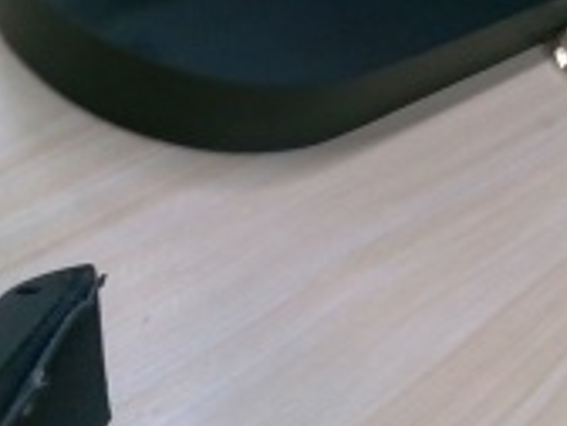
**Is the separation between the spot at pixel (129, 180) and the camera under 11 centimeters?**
nope

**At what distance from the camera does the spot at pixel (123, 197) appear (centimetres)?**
20.4 centimeters

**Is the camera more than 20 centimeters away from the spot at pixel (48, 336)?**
nope

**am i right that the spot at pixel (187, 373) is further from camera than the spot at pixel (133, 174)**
nope

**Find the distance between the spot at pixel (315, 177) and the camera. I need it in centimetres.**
22.8 centimeters

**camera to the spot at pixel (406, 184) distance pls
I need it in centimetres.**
23.7 centimeters

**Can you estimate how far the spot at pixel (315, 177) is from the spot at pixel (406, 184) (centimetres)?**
3.1 centimeters

